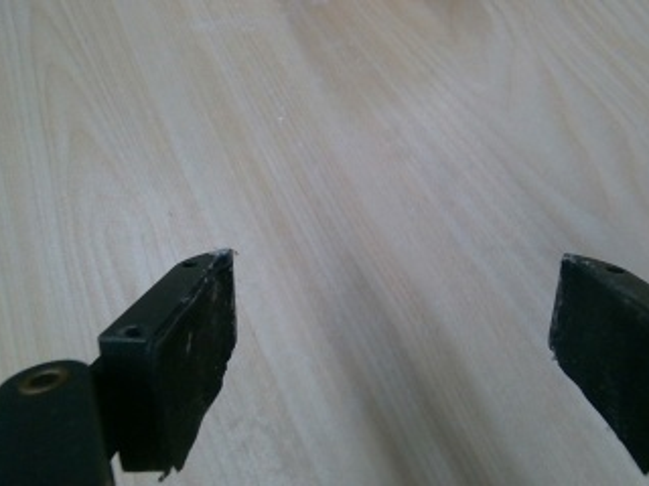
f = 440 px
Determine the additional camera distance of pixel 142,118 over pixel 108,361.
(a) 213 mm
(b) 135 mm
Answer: (b)
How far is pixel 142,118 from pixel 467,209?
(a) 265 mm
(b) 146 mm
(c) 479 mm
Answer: (b)
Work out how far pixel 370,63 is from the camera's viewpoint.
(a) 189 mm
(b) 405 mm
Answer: (a)
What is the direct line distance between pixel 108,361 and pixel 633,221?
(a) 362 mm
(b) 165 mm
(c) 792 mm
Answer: (b)
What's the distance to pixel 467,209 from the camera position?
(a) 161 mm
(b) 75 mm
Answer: (a)
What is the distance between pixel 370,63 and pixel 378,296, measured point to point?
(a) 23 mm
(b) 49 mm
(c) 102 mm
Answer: (c)
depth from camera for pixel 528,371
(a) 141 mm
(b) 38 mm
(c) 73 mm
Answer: (a)
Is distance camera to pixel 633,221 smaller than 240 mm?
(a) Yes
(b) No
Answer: (a)
